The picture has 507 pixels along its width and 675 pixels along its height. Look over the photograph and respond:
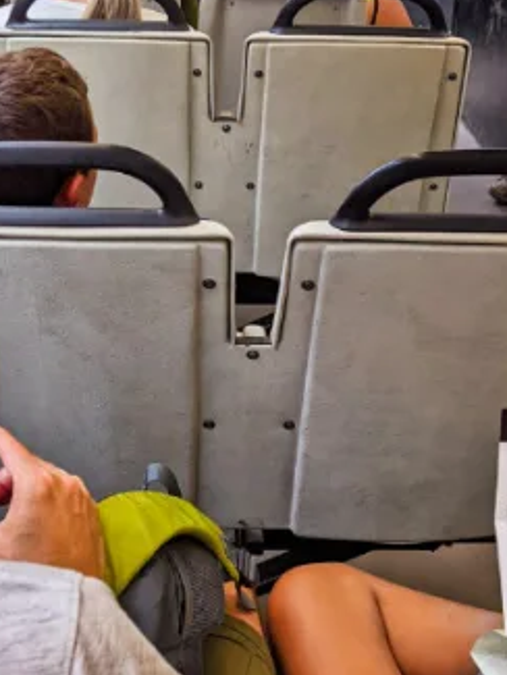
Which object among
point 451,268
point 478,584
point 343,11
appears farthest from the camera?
point 343,11

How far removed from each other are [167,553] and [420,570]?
104 centimetres

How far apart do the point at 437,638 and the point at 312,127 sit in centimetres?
141

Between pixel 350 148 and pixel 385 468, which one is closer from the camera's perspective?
pixel 385 468

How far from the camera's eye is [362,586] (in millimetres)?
1590

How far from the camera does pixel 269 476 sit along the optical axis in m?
1.68

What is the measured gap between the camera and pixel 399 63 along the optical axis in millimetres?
2478

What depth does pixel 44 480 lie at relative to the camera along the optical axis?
3.22ft

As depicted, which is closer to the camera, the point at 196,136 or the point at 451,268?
the point at 451,268

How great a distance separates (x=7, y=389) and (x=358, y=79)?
4.39 ft

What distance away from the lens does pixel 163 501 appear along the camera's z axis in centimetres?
121

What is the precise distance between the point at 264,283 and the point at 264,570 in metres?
1.13

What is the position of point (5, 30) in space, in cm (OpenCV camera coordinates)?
(-55, -68, 234)

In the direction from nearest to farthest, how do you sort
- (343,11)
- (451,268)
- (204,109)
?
(451,268) → (204,109) → (343,11)

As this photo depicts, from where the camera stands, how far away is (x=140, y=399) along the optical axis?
1547 mm

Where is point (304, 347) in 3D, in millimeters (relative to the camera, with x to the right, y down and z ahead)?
(72, 15, 1523)

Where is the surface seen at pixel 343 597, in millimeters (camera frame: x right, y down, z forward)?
(131, 377, 1553)

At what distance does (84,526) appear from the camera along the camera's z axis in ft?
3.31

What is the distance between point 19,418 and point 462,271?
0.67m

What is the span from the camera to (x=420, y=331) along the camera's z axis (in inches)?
58.8

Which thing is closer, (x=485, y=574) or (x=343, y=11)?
(x=485, y=574)

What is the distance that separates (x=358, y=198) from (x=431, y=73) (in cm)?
120

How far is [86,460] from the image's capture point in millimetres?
1608
